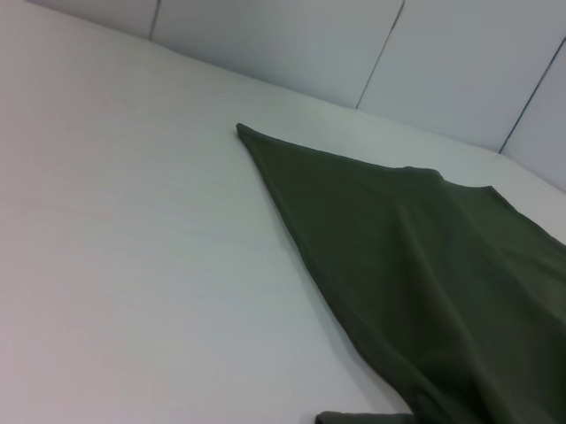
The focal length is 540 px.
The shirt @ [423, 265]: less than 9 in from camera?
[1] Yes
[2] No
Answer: [2] No
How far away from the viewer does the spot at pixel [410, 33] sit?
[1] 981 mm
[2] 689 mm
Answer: [1] 981 mm
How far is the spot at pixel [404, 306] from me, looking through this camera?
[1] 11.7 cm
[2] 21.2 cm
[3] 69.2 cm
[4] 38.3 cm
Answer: [4] 38.3 cm
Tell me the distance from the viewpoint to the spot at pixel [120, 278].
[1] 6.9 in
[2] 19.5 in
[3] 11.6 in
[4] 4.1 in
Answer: [3] 11.6 in
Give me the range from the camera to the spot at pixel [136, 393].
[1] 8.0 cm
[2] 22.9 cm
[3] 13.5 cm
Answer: [2] 22.9 cm
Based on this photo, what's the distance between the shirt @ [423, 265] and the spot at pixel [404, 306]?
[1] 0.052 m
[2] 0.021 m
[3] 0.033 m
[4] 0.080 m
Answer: [4] 0.080 m
